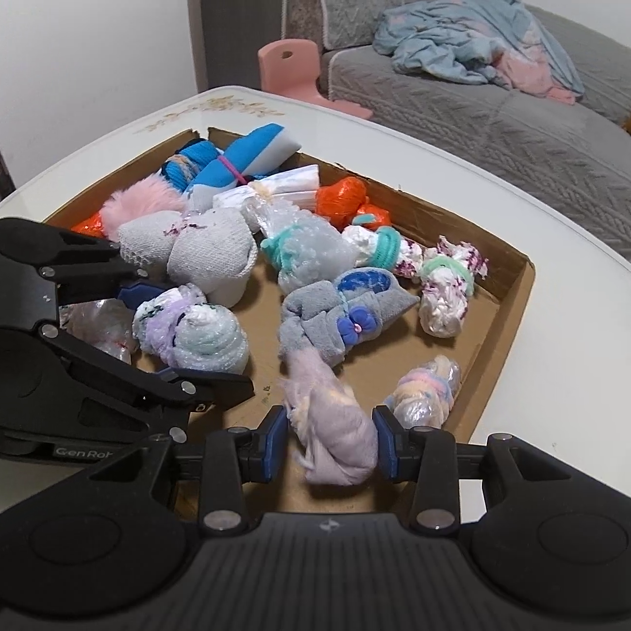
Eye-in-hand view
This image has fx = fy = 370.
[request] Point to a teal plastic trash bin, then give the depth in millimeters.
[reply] This photo doesn't show any teal plastic trash bin.
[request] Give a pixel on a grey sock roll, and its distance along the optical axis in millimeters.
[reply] (331,316), 159 mm
